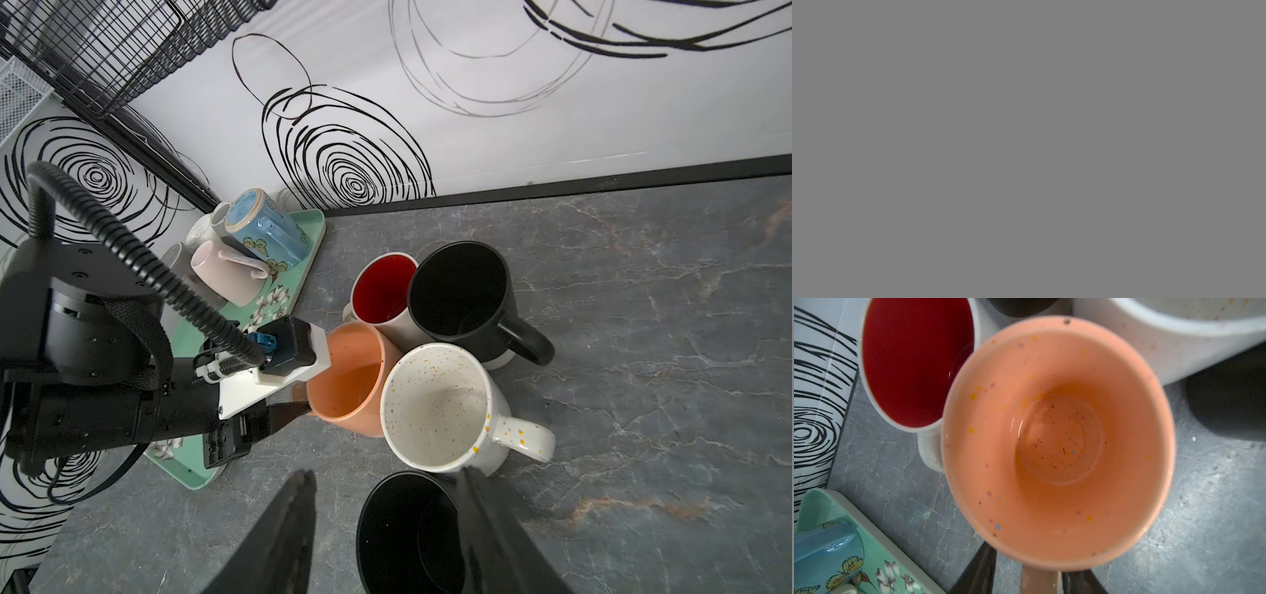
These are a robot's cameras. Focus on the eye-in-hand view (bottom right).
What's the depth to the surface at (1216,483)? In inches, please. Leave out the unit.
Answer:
4.9
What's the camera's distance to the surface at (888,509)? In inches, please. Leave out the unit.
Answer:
8.7
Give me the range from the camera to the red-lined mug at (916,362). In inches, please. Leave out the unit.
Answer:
4.7
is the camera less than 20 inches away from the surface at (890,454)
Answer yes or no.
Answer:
yes
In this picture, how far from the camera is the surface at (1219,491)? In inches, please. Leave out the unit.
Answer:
4.9
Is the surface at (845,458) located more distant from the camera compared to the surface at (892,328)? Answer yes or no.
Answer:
yes
